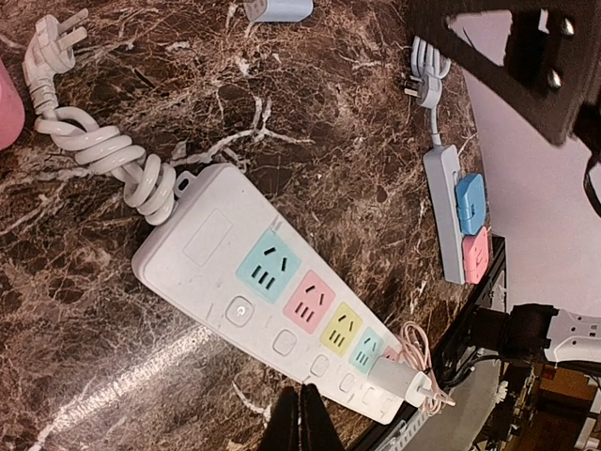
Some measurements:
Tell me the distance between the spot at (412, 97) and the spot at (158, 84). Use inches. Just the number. 10.7
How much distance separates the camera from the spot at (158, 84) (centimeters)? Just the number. 16.6
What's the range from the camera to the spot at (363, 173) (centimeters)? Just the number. 27.6
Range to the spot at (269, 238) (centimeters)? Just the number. 18.4
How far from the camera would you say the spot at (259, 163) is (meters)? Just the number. 0.212
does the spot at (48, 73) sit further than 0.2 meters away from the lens nope
